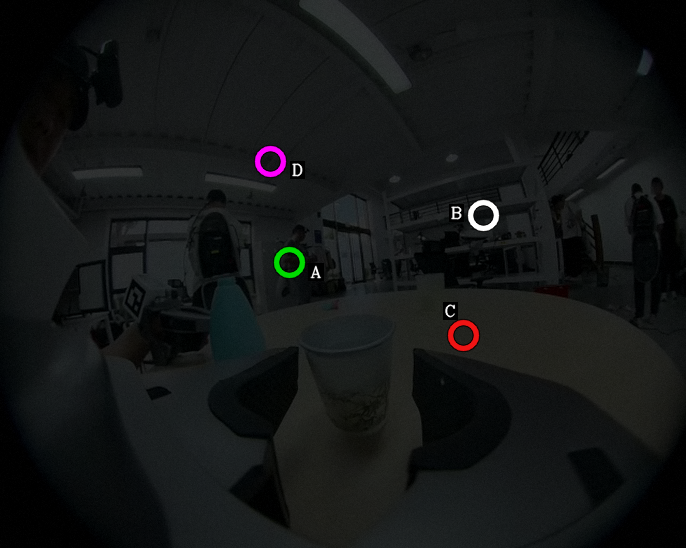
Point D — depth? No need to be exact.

7 ft

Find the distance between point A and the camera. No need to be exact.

7 ft

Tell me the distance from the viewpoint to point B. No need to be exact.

6 ft

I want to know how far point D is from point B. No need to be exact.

11 ft

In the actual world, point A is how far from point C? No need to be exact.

8 ft

